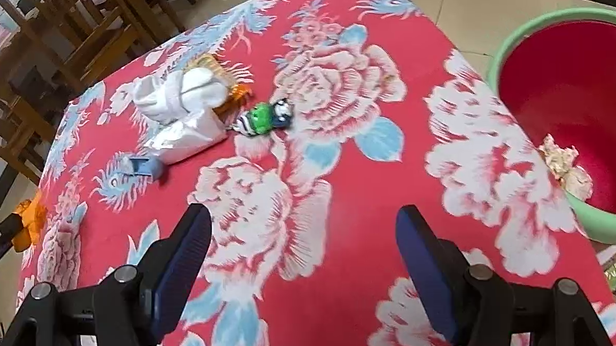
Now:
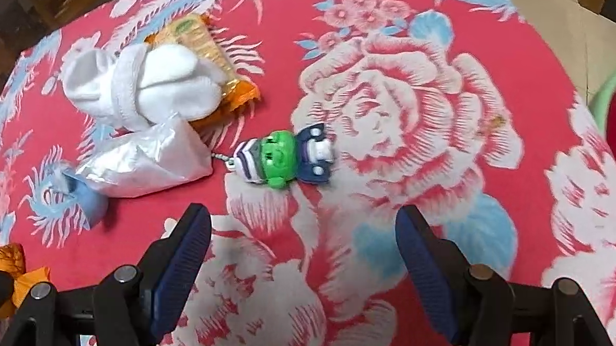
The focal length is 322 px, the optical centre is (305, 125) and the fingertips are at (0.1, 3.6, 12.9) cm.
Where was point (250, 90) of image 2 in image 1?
[245, 89]
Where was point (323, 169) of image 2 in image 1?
[285, 118]
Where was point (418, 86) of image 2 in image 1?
[342, 69]
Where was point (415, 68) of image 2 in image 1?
[341, 60]
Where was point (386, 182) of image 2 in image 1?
[321, 121]
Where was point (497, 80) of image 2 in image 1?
[393, 55]
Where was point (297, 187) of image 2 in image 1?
[273, 133]
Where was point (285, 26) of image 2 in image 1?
[264, 53]
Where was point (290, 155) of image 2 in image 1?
[266, 113]
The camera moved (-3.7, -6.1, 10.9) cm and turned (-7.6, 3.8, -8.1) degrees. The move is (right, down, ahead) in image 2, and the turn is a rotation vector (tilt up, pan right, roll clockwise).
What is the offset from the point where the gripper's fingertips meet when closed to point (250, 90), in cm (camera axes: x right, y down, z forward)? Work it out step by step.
Same point in image 1: (245, 89)
Lens distortion: small
Without the rotation = (245, 89) rotated by (7.6, -3.8, 8.1) degrees = (230, 34)
Disparity in y = 34 - 90 = -56 px
Pixels from centre = 34 - 125 = -91 px
Depth = (focal length · move down - pixels from centre · move ahead) / disparity = (322 · (-6.1) - (-91) · 10.9) / (-56) = (-1964.2 - (-991.9)) / (-56) = -972.3 / (-56) = 17.4 cm
Right of the camera = (x - centre x) · depth / focal length = (250 - 305) · 17.4 / 322 = -3.0 cm
Down from the camera = (y - centre y) · depth / focal length = (90 - 125) · 17.4 / 322 = -1.9 cm
Offset = (right, down, depth) - fingertips = (-3.0, -1.9, 17.4) - (0.1, 3.6, 12.9) = (-3.1, -5.5, 4.5) cm
If I closed now, would that point be between the fingertips? no
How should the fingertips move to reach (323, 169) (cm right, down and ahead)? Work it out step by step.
Same point in image 1: (285, 118)
Lens distortion: small
Without the rotation = (285, 118) rotated by (7.6, -3.8, 8.1) degrees = (267, 70)
Disparity in y = 70 - 169 = -99 px
Pixels from centre = 70 - 125 = -55 px
Depth = (focal length · move down - pixels from centre · move ahead) / disparity = (322 · (-6.1) - (-55) · 10.9) / (-99) = (-1964.2 - (-599.5)) / (-99) = -1364.7 / (-99) = 13.8 cm
Right of the camera = (x - centre x) · depth / focal length = (323 - 305) · 13.8 / 322 = 0.8 cm
Down from the camera = (y - centre y) · depth / focal length = (169 - 125) · 13.8 / 322 = 1.9 cm
Offset = (right, down, depth) - fingertips = (0.8, 1.9, 13.8) - (0.1, 3.6, 12.9) = (0.7, -1.7, 0.9) cm
If I closed now, would that point be between the fingertips? maybe
